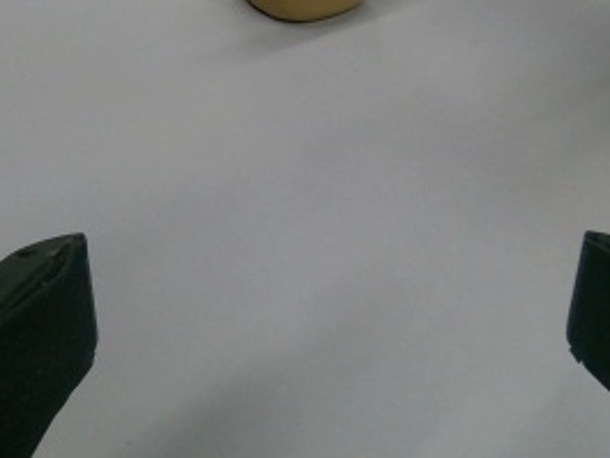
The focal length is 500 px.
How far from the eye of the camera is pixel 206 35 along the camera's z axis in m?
0.264

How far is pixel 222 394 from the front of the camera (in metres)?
0.140

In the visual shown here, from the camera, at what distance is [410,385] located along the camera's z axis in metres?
0.151

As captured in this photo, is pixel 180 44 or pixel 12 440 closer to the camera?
pixel 12 440

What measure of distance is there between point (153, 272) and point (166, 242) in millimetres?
13

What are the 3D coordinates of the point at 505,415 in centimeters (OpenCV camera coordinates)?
(5.8, 5.4, 14.9)

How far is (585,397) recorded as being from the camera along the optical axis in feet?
0.514

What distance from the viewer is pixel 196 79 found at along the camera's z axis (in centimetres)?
23.7

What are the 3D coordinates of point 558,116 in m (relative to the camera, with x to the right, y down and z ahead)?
(0.128, -0.057, 0.259)

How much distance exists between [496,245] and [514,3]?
0.231m

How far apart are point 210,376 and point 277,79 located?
0.512ft

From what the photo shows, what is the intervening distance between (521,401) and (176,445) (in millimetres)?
101

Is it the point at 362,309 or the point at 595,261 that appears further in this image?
the point at 362,309

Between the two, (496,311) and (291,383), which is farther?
(496,311)

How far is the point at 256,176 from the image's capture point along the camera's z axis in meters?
0.199

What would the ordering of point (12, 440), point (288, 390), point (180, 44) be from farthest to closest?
point (180, 44) > point (288, 390) > point (12, 440)

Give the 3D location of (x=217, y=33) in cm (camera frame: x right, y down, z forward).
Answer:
(-4.8, -10.6, 26.7)

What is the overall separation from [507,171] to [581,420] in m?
0.109

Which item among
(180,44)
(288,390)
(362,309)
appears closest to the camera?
(288,390)

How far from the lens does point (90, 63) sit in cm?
23.4

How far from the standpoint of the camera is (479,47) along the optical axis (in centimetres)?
29.5

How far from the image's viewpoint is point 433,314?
0.169 m

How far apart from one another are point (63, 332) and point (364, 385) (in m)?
0.095
